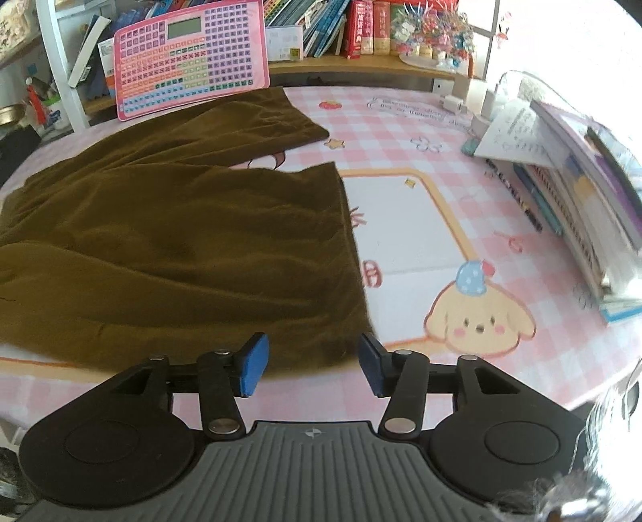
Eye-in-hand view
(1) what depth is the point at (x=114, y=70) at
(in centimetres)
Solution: 40.7 cm
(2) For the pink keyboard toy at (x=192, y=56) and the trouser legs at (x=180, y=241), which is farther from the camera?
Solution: the pink keyboard toy
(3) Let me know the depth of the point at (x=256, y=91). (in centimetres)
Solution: 42.2 cm
